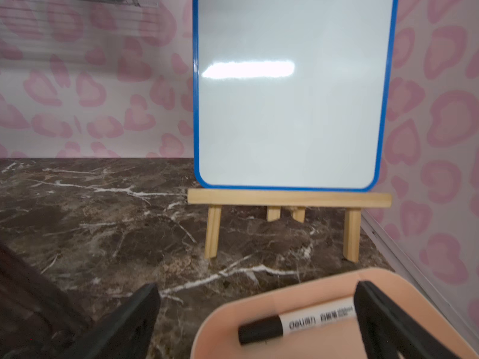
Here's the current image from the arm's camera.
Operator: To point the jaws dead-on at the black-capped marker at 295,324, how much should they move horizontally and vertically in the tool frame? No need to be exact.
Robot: 4 cm to the right; 10 cm down
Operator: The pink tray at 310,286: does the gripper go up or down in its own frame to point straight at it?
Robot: Down
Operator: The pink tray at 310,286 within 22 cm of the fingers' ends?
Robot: Yes
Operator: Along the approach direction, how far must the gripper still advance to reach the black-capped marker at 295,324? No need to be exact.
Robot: Approximately 5 cm
